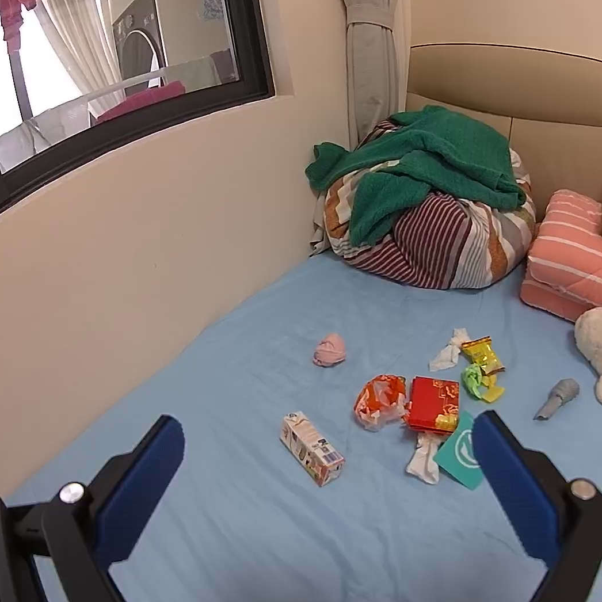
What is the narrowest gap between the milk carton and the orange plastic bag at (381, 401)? Approx. 67 millimetres.
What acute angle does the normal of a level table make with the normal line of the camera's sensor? Approx. 55°.
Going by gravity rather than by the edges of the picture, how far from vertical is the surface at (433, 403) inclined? Approx. 76°.
